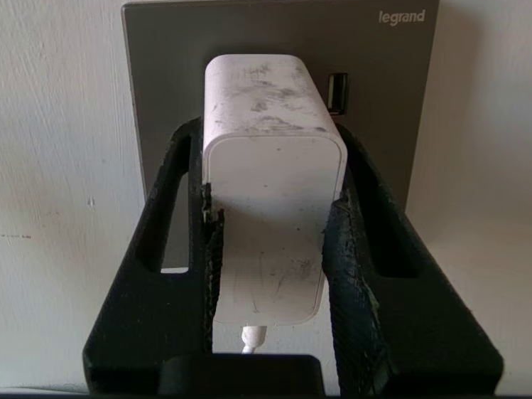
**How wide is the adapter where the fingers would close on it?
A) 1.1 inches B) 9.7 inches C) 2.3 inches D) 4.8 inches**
A

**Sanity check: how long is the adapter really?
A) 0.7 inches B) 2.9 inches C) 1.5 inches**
B

